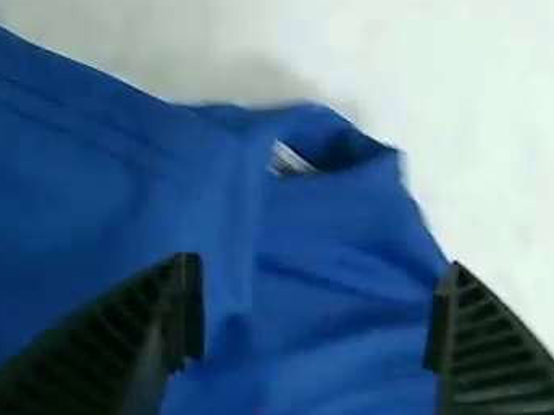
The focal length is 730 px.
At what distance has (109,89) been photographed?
20.0 cm

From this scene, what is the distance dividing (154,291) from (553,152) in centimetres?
15.4

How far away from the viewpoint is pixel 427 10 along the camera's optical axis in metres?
0.222

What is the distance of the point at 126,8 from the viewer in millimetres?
210

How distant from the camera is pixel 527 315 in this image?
0.755 feet

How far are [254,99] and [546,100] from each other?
3.57 inches

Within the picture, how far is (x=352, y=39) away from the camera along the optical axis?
21.9cm

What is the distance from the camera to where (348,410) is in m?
0.223

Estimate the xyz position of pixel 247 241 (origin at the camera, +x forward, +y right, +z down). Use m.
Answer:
(0.200, -0.008, 0.009)

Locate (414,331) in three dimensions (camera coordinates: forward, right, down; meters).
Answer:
(0.223, 0.041, 0.037)

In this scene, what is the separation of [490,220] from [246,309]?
0.080 metres

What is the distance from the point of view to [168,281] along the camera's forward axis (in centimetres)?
12.3

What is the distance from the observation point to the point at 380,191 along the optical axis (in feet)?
0.697

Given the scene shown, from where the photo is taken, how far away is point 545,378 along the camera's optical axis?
0.327 ft

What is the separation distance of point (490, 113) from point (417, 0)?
41 millimetres

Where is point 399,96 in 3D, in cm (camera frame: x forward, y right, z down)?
(22.2, 3.7, -3.4)

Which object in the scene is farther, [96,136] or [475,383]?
[96,136]

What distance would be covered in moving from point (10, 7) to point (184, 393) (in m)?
0.123

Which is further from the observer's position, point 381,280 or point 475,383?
point 381,280

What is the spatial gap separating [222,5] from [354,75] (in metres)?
0.045
